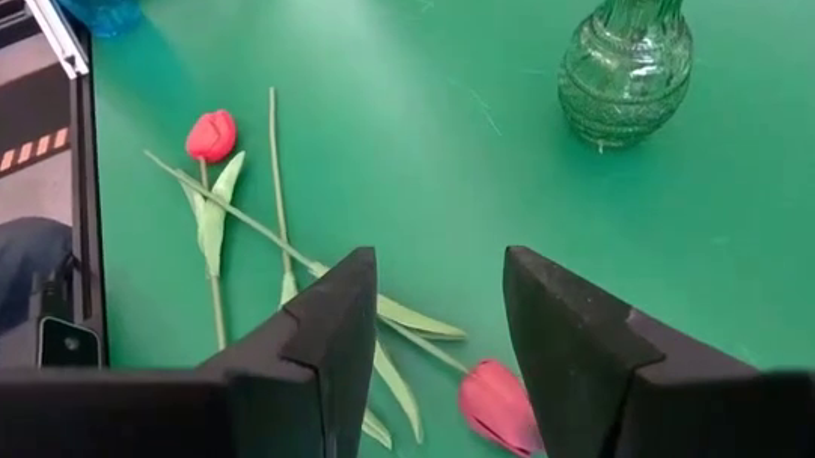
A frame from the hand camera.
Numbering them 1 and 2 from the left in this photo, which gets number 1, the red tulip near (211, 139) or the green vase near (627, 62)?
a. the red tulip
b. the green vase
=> a
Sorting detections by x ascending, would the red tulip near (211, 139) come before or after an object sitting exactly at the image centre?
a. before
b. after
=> a
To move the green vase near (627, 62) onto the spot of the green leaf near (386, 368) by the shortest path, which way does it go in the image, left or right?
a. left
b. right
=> a
